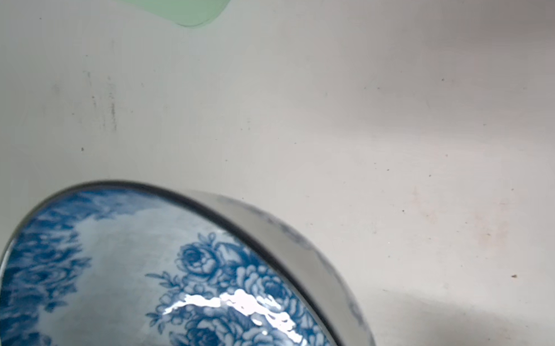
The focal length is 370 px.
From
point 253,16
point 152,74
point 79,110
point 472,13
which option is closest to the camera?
point 472,13

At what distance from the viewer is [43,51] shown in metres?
0.50

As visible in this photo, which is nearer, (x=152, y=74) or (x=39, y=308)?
(x=39, y=308)

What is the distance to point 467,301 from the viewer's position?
0.687 feet

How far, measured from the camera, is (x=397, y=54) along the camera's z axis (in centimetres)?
24.0

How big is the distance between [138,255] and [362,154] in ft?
0.55

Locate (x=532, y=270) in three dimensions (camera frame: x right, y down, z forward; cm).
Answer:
(14.8, 5.2, 18.7)

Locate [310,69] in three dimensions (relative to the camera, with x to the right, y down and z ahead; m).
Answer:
(0.027, -0.070, 0.283)

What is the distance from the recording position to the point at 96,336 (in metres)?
0.13

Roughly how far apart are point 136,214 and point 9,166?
1.703ft

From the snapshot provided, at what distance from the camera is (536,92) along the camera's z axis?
188 millimetres

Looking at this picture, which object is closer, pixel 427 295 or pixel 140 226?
pixel 140 226

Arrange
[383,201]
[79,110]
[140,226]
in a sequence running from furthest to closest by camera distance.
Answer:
1. [79,110]
2. [383,201]
3. [140,226]

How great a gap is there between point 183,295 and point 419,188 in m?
0.16

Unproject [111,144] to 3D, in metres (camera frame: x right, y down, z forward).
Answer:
(-0.157, -0.024, 0.431)

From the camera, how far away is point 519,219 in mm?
192

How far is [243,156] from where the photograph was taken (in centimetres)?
32.4

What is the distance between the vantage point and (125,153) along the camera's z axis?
419mm

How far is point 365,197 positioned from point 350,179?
0.02 meters

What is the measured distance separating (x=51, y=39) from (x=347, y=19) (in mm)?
360

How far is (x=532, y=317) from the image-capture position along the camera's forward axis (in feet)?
0.61

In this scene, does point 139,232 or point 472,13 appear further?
point 472,13

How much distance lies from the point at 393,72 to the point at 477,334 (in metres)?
0.17
